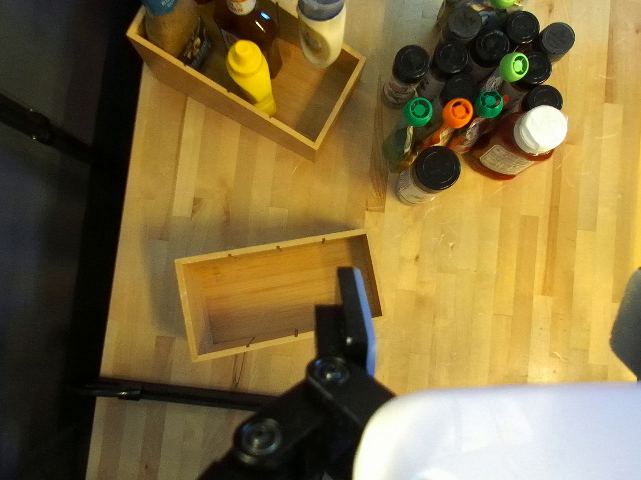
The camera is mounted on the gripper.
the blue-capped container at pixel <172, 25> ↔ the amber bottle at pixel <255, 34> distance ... 99mm
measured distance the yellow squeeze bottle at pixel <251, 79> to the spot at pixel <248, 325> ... 330mm
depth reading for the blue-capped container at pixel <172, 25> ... 557mm
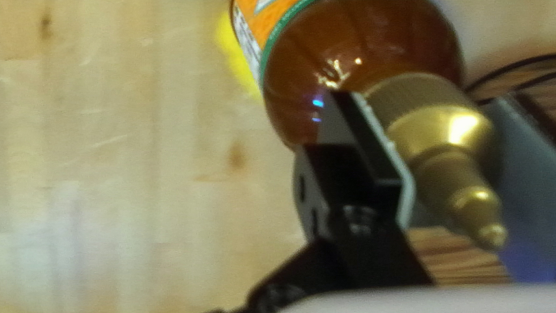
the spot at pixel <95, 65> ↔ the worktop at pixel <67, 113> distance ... 43mm
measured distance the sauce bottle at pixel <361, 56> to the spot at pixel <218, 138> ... 345mm
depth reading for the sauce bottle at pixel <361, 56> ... 179mm
